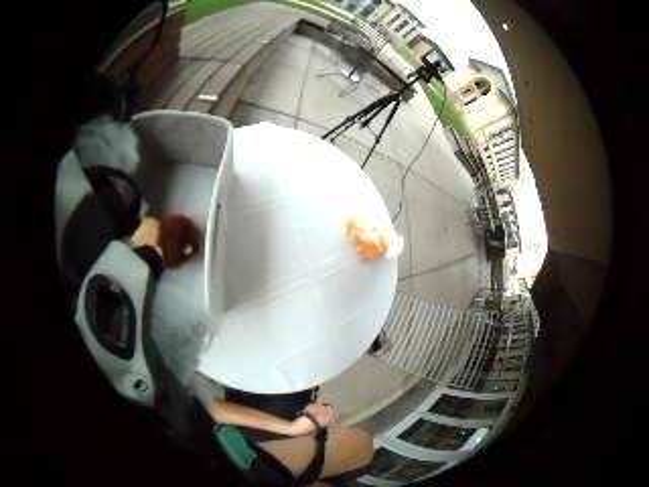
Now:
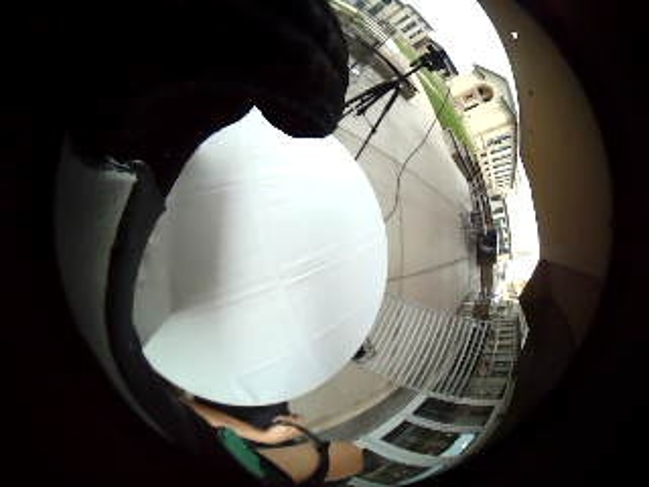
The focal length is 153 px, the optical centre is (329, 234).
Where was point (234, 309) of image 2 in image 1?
[275, 303]
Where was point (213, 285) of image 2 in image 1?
[258, 284]
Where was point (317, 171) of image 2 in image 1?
[334, 186]
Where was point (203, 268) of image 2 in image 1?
[250, 271]
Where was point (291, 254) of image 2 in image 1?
[319, 256]
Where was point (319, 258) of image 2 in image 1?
[341, 258]
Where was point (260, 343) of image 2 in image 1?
[296, 332]
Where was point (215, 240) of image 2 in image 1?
[259, 247]
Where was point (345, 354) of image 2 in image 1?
[365, 341]
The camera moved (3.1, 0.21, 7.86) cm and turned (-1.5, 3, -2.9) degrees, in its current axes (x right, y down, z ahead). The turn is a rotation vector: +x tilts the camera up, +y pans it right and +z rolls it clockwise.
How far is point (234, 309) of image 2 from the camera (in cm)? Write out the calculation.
Same point in image 1: (275, 303)
Lens distortion: too large to triangulate
Depth by eye ≈ 23.9 cm
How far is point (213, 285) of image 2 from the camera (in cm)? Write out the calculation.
Same point in image 1: (258, 284)
Lens distortion: too large to triangulate
Depth by eye ≈ 22.6 cm
